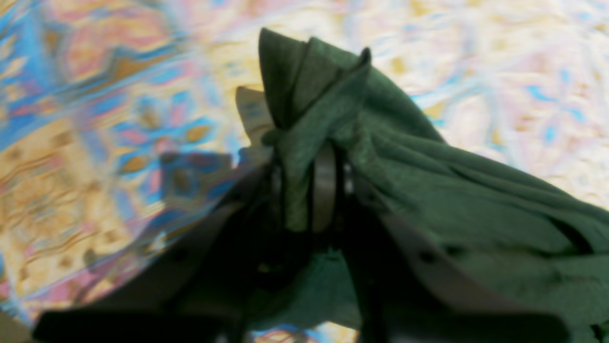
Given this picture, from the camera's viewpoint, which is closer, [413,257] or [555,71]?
[413,257]

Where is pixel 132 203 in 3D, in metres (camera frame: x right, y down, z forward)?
(-0.113, 0.019, 0.165)

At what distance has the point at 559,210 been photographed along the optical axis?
0.558 feet

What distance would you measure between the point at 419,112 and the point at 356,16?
0.076 meters

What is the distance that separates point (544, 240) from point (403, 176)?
0.110 m

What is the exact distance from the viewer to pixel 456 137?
0.588ft

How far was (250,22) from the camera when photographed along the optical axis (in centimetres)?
16.6

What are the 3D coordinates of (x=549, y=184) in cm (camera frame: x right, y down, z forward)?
(16.6, 0.7, 17.7)

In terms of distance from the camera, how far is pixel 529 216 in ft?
0.562

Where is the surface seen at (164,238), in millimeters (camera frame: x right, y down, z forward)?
(-94, 42, 168)

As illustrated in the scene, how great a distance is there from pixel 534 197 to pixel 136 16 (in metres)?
0.283

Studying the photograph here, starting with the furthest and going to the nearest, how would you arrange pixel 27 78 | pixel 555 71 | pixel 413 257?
pixel 555 71, pixel 27 78, pixel 413 257

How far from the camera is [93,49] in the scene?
16.3cm

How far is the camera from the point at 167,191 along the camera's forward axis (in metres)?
0.167

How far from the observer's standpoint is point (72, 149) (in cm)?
16.3

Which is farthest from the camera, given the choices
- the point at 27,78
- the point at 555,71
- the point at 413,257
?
the point at 555,71

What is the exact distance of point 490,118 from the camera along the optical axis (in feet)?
0.603

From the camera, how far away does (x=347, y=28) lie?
17.1 cm

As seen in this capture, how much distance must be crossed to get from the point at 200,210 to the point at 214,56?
0.099 meters

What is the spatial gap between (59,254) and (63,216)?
0.99 inches

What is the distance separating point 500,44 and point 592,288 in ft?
0.594

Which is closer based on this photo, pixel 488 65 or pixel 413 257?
pixel 413 257
